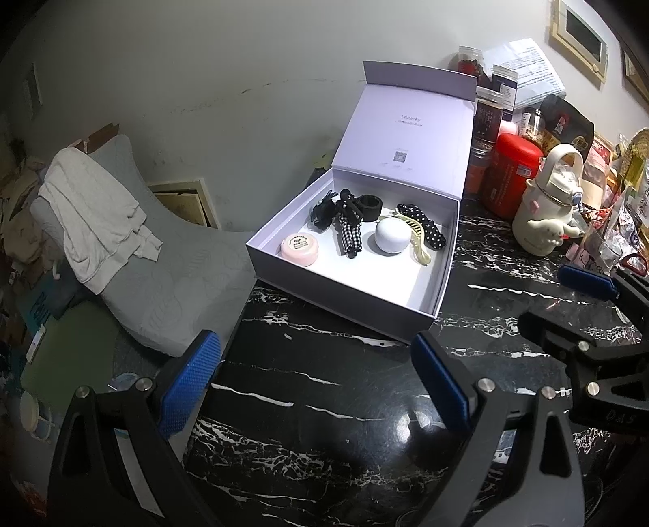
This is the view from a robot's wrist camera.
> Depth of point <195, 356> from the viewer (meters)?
about 0.086 m
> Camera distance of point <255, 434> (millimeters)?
about 190 mm
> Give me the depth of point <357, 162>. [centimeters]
about 39.9 cm
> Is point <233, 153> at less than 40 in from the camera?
yes
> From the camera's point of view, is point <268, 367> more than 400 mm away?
no
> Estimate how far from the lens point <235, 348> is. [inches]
about 10.2 in
